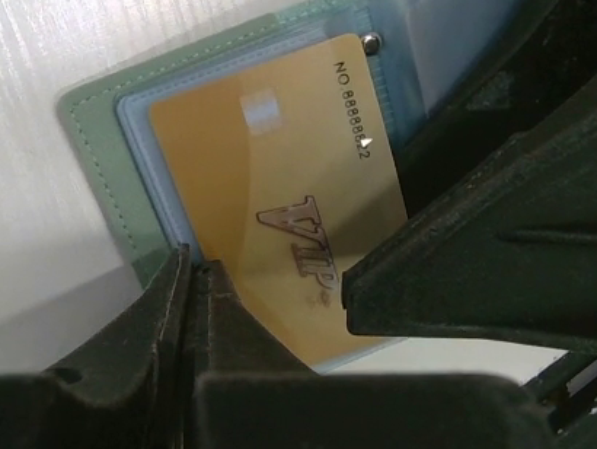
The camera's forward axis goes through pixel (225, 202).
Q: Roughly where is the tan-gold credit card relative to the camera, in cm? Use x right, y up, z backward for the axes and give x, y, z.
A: (1.3, 1.2, -14.4)
